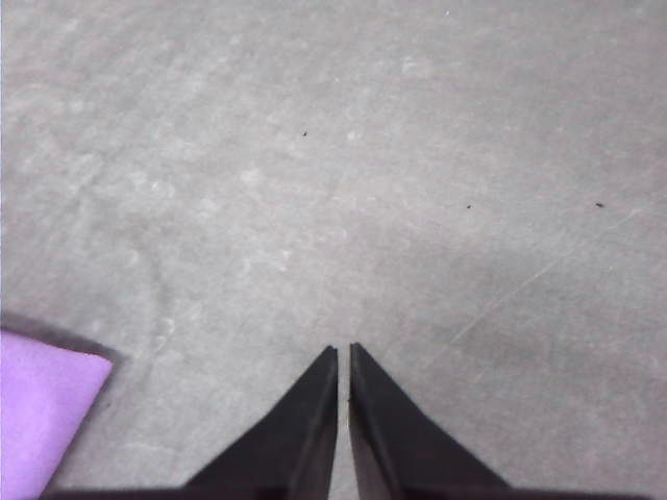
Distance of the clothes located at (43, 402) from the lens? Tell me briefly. Around 27.2 cm.
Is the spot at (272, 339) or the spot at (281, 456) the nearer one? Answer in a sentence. That's the spot at (281, 456).
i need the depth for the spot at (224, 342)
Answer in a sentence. It's roughly 30.6 cm from the lens.
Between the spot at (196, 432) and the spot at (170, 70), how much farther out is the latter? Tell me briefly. By about 15.7 cm.
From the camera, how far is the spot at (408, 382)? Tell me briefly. Approximately 28.2 cm.
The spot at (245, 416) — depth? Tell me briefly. 28.2 cm, roughly.
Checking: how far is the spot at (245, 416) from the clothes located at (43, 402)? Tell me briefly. Somewhere around 11.5 cm.
